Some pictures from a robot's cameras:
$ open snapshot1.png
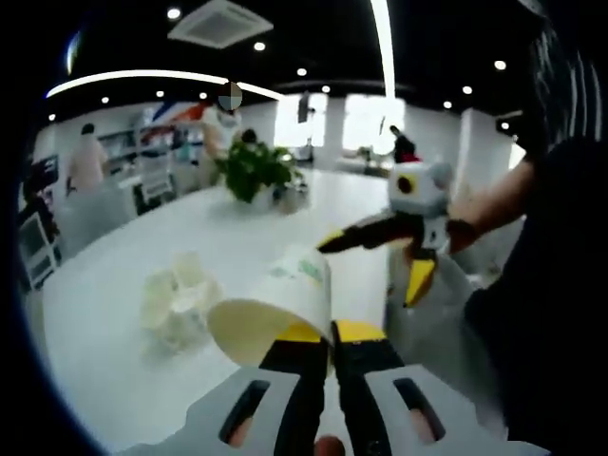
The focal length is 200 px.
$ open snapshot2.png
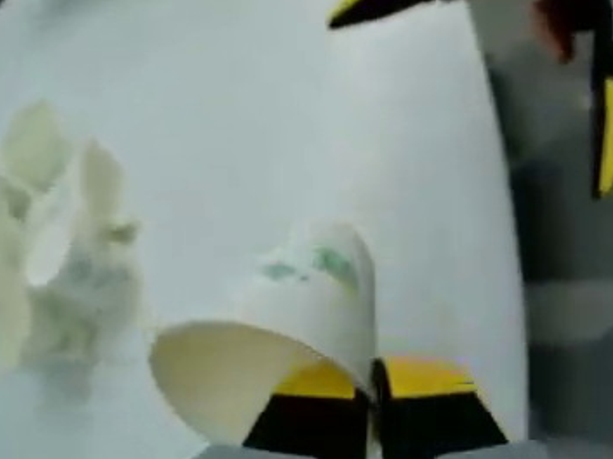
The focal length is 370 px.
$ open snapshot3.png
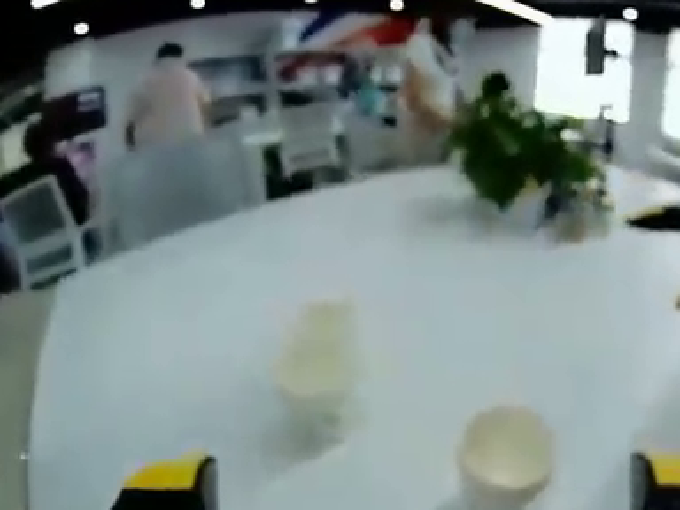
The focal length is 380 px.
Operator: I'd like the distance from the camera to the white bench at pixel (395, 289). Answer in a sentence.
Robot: I'd say 620mm.
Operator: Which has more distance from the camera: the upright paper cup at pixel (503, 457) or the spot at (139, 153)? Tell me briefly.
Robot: Probably the spot at (139, 153).
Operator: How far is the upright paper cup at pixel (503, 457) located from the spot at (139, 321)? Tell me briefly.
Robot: Around 631mm, point to point.
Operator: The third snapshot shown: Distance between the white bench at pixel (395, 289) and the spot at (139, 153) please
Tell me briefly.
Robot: Roughly 860mm in a straight line.
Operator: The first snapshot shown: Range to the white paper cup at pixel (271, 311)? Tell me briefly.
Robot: Depth: 86mm.
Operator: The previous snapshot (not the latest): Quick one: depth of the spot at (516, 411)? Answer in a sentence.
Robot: It's roughly 205mm from the lens.
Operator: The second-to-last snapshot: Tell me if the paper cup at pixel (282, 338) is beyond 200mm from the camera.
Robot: No.
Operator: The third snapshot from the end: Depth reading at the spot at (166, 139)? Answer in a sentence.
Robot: I'd say 3296mm.
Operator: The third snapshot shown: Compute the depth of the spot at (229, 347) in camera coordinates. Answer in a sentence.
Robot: Its depth is about 522mm.
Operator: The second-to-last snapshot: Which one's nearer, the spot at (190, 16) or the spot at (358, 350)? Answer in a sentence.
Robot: That would be the spot at (358, 350).
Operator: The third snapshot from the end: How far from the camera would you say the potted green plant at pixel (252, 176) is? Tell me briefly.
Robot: 746mm or so.
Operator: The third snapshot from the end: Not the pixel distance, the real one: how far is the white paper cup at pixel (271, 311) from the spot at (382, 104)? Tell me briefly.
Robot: Best guess: 5290mm.
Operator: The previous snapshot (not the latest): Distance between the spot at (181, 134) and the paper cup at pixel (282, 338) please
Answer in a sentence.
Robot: That's roughly 287mm.
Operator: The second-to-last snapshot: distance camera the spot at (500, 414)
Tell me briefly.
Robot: Looks like 206mm.
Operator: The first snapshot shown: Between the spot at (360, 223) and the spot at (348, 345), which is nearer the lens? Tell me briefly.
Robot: Going with the spot at (348, 345).
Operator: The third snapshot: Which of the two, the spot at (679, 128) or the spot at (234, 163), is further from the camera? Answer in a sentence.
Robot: The spot at (679, 128) is the more distant one.
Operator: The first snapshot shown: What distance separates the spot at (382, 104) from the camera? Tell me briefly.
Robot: Estimated at 4083mm.
